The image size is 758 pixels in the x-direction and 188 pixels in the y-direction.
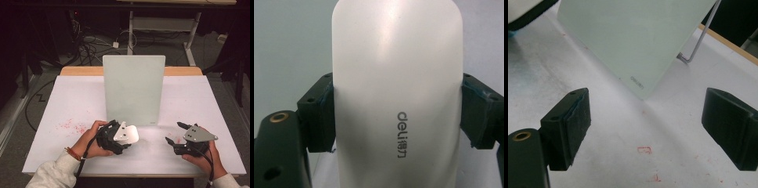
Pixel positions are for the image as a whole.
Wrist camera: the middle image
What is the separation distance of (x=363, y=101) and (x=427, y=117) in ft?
0.100

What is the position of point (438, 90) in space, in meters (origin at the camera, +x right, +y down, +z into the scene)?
(0.028, -0.002, 0.078)

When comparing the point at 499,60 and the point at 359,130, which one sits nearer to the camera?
the point at 359,130

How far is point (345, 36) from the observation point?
0.253ft

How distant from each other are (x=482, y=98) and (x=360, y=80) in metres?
0.051

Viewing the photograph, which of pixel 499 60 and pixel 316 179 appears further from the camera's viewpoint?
pixel 316 179

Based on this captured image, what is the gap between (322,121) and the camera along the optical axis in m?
0.068

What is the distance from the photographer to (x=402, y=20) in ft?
0.248

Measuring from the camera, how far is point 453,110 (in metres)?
0.080

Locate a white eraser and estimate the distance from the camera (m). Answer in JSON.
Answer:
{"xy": [397, 94], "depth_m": 0.078}

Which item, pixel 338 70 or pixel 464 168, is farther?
pixel 464 168

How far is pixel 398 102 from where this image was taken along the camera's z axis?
0.256 ft

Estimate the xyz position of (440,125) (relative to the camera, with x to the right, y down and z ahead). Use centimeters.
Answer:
(3.0, 1.5, 8.0)

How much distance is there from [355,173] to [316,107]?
4.1cm

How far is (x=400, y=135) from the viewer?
3.15 inches

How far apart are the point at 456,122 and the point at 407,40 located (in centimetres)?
4.6

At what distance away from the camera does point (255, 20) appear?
26.3cm

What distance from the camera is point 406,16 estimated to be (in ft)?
0.248
